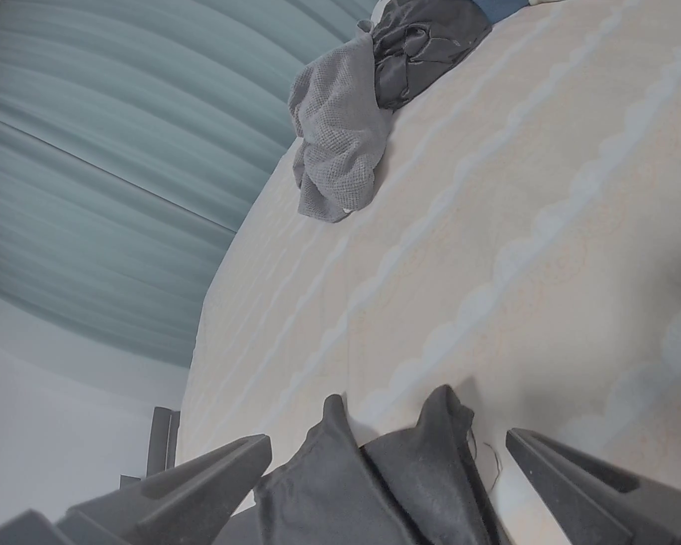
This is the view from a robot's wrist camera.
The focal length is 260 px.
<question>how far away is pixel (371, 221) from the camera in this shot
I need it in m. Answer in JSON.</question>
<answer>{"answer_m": 0.233}</answer>
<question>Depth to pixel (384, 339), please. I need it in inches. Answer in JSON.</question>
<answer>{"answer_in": 6.3}</answer>
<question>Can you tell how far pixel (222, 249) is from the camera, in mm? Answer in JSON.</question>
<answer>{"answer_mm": 1651}</answer>
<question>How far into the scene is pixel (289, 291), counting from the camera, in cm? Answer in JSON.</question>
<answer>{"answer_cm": 33.2}</answer>
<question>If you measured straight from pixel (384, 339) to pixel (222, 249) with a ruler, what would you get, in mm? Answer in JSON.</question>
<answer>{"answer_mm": 1704}</answer>
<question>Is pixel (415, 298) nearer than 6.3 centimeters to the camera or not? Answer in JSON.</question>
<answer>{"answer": false}</answer>
